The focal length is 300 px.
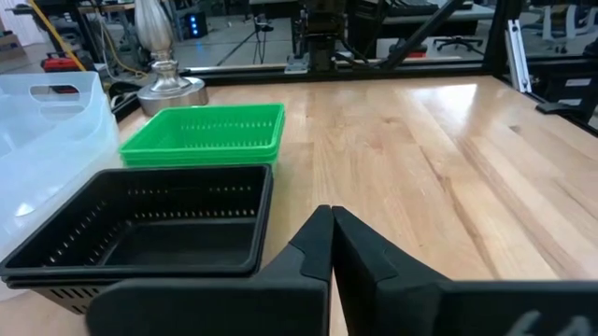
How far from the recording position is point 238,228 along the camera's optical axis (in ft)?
0.91

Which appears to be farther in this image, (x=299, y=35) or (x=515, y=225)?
(x=299, y=35)

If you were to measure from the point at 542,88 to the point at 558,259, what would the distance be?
0.57 metres

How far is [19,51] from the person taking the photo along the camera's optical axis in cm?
384.1

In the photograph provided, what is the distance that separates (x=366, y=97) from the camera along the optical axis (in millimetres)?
558

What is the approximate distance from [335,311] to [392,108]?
384mm

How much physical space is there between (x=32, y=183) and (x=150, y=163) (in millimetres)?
86

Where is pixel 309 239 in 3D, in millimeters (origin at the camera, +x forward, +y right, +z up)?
(78, 2, -18)

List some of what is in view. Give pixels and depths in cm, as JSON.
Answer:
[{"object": "black baskets", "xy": [140, 229], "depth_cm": 27.9}]

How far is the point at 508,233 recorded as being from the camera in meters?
0.26

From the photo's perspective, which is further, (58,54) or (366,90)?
(58,54)

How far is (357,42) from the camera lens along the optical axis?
0.88m

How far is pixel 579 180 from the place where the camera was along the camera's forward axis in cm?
31.5

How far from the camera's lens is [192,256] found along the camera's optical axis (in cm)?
25.1

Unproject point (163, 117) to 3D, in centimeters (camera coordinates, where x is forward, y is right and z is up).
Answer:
(35.8, -16.4, 6.4)

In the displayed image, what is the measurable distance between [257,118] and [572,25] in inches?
143.65

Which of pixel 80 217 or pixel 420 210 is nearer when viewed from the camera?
pixel 80 217

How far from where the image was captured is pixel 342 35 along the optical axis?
2.071 ft
